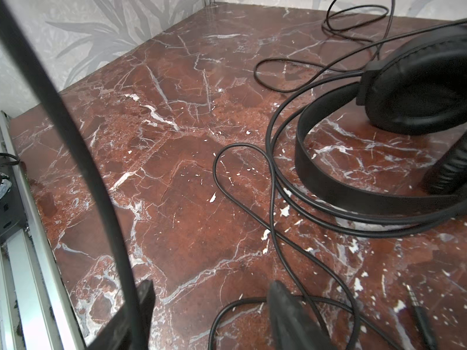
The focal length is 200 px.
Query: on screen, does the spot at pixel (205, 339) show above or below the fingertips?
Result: below
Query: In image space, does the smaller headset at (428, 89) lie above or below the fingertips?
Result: above
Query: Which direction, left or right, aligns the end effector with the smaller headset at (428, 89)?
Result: right
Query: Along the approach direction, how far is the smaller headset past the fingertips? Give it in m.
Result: 0.156 metres
